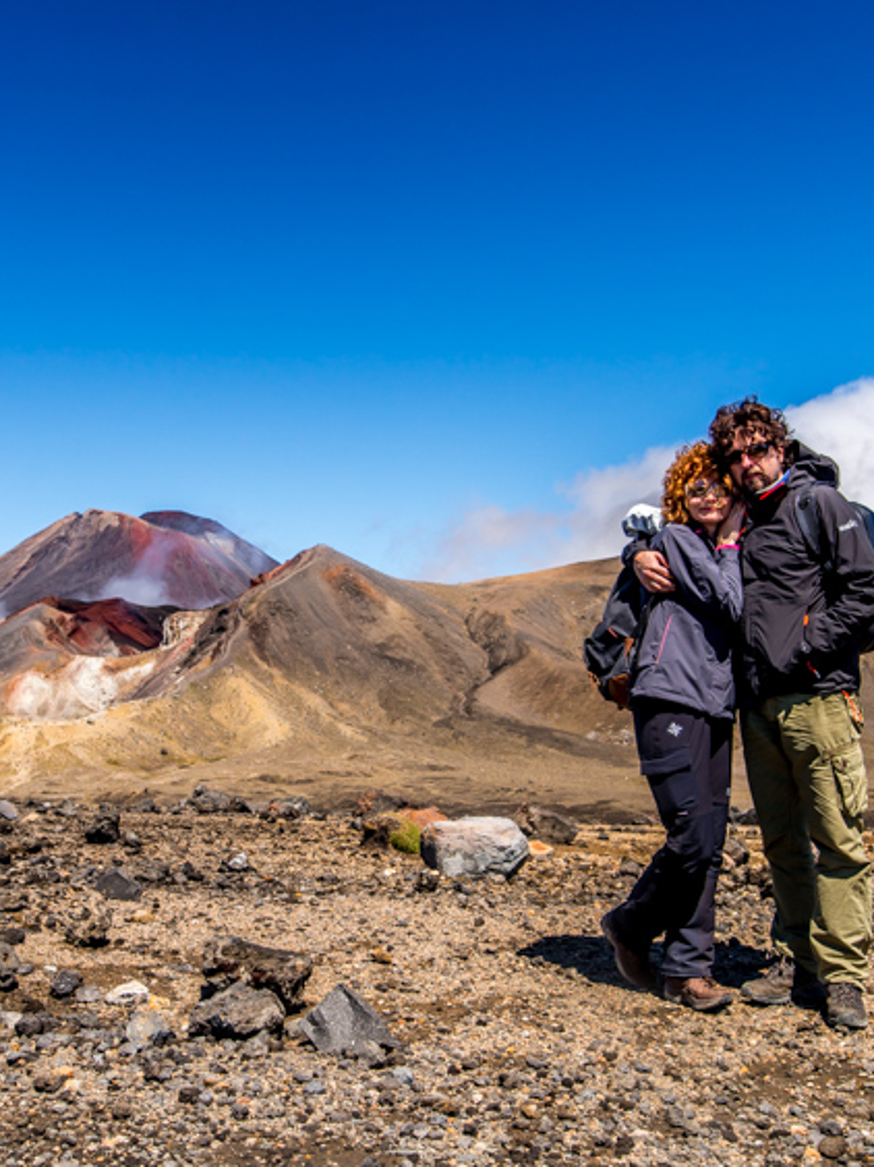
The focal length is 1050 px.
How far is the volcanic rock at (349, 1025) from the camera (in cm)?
389.8
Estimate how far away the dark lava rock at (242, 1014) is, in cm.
395.9
